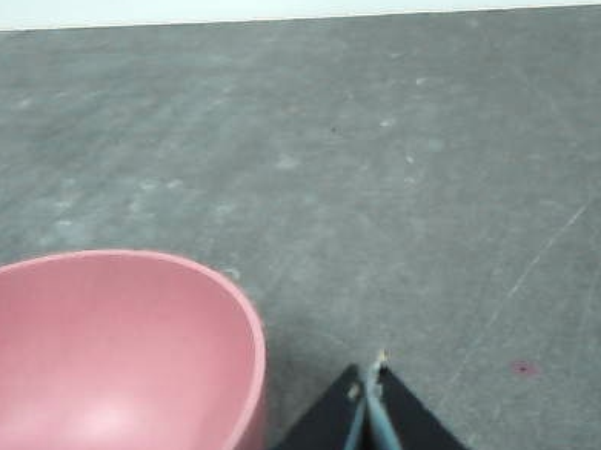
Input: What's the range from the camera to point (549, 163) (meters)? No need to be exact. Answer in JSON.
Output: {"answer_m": 0.43}
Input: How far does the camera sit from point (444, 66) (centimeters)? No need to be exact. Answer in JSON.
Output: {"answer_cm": 59}
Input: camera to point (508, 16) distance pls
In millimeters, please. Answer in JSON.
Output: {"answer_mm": 691}
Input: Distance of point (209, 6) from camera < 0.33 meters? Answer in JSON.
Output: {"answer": false}
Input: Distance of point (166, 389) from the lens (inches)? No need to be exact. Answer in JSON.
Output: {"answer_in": 10}
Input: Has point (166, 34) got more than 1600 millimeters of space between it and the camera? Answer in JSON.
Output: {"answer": false}
